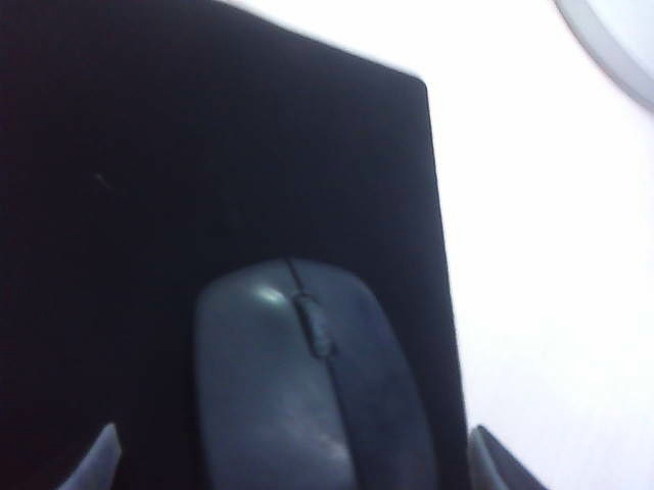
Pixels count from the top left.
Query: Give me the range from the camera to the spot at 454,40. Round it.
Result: It's about 26 centimetres away.
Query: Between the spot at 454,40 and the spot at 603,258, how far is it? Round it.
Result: Somewhere around 14 centimetres.
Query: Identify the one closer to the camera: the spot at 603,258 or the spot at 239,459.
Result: The spot at 239,459 is closer.
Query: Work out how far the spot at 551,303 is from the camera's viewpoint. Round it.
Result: I'd say 22 centimetres.
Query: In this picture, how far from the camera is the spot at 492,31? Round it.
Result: The spot at 492,31 sits about 28 centimetres away.
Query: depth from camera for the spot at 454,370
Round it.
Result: 18 centimetres.
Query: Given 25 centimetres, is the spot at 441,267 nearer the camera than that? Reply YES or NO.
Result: YES
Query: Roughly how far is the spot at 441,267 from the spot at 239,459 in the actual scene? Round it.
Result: About 11 centimetres.
